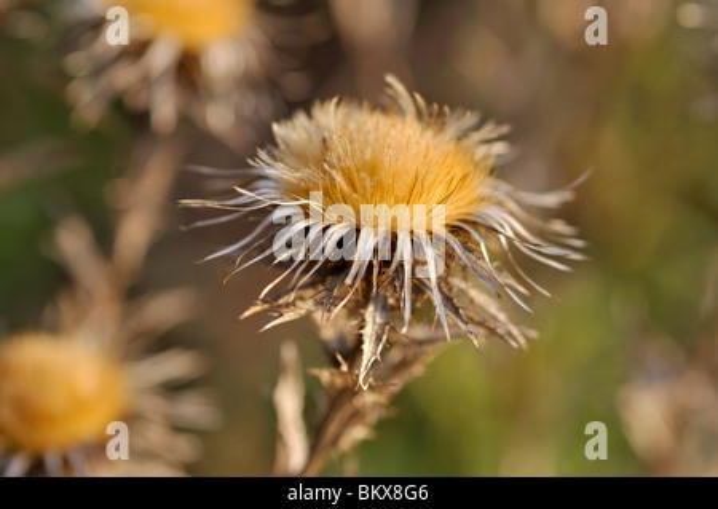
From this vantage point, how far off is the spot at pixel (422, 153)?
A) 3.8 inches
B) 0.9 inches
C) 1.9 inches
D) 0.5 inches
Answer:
A) 3.8 inches
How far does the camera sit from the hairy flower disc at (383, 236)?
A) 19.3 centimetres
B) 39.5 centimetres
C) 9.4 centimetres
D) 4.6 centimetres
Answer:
C) 9.4 centimetres
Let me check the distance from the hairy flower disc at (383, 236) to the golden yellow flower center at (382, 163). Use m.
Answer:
0.006 metres
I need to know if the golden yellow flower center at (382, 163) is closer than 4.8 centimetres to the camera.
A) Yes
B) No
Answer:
B) No
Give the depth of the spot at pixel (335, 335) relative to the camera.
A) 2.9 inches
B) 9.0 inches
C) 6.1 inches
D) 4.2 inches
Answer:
D) 4.2 inches
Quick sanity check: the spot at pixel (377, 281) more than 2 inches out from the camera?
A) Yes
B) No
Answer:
A) Yes
